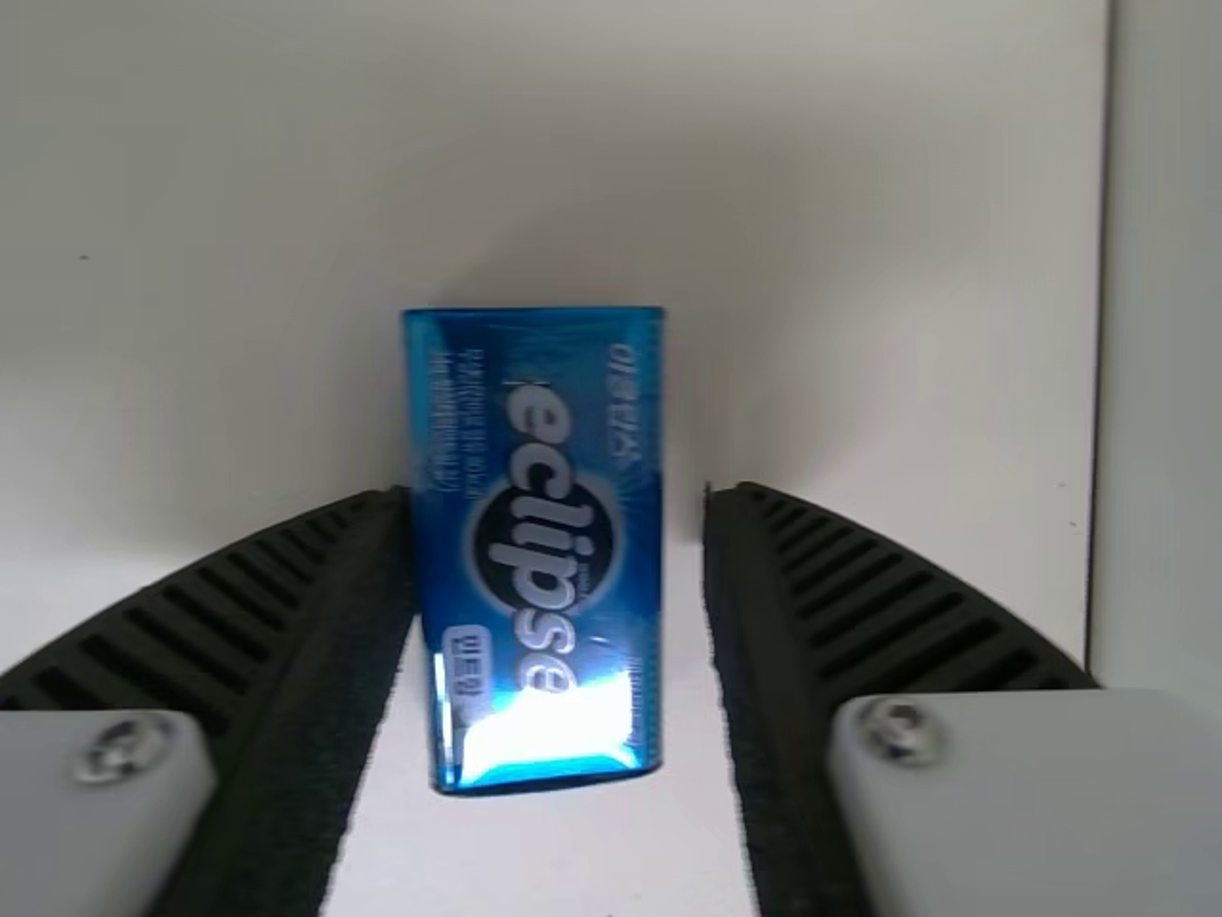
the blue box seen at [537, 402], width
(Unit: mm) About 34 mm.
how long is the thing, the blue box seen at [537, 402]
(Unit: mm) About 70 mm.
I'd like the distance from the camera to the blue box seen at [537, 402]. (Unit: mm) About 101 mm.
